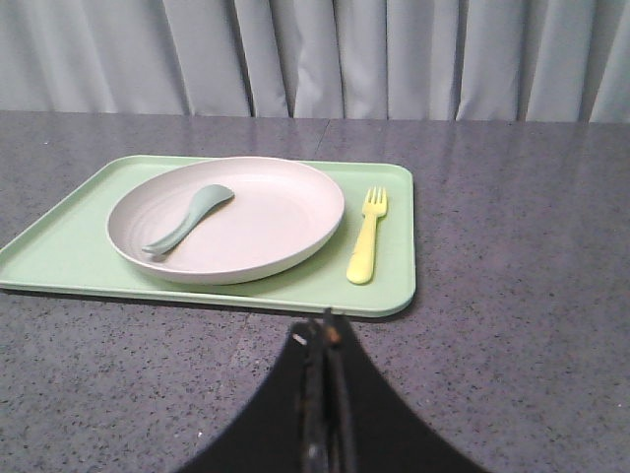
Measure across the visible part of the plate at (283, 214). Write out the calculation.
True size: about 22.0 cm
Edge pixels: (110, 241), (343, 200)
Size in the image = sqrt((343 - 110)^2 + (241 - 200)^2) = 237 px
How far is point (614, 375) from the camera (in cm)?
32.1
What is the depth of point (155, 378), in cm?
33.4
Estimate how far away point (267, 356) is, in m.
0.35
